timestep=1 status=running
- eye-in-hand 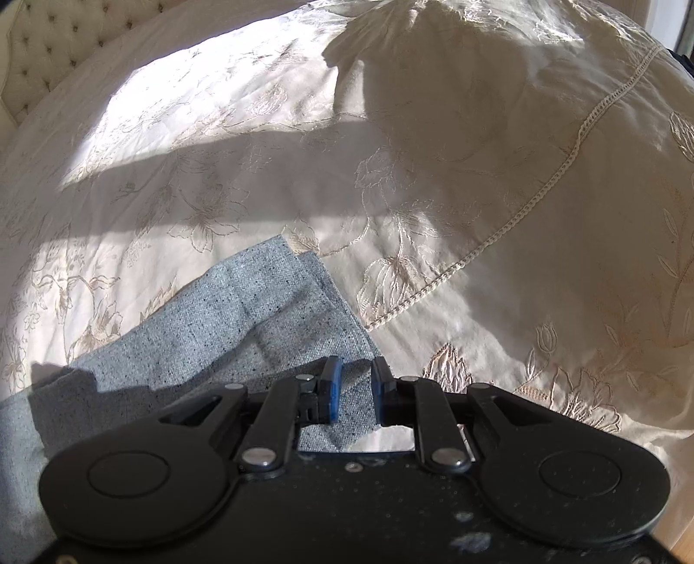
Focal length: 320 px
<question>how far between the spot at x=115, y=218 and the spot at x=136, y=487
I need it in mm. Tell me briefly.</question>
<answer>Just about 349 millimetres.</answer>
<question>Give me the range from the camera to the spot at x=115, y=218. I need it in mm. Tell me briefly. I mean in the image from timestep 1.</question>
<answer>Estimated at 282 millimetres.</answer>
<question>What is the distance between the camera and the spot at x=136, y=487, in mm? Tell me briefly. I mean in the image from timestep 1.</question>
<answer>The camera is 40 millimetres from the spot at x=136, y=487.</answer>
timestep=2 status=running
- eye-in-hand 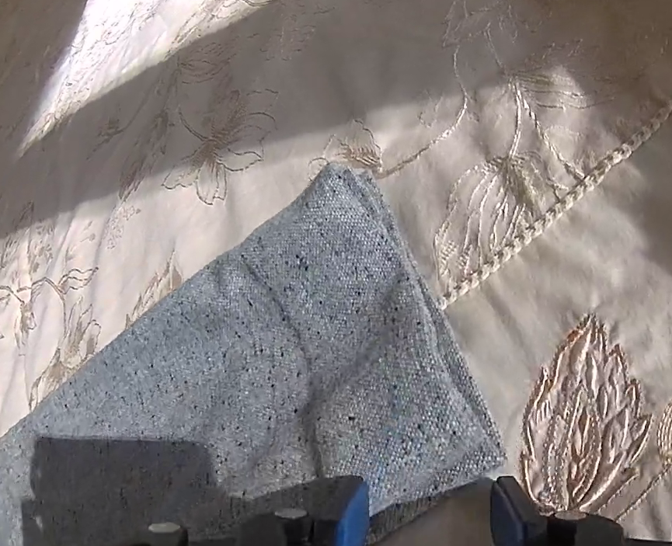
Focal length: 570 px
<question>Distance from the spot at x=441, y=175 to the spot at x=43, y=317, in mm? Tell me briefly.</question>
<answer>They're about 285 millimetres apart.</answer>
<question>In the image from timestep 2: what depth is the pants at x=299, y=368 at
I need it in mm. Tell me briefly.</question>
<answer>Around 210 millimetres.</answer>
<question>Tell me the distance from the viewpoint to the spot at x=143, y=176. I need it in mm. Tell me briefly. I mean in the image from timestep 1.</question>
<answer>I'd estimate 308 millimetres.</answer>
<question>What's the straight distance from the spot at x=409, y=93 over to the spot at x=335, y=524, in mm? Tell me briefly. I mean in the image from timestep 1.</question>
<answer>331 millimetres</answer>
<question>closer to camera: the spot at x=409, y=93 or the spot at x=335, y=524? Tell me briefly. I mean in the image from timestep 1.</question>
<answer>The spot at x=335, y=524.</answer>
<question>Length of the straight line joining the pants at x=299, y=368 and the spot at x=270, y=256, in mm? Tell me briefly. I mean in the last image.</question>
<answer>Somewhere around 51 millimetres.</answer>
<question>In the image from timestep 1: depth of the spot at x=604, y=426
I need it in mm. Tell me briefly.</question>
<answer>I'd estimate 136 millimetres.</answer>
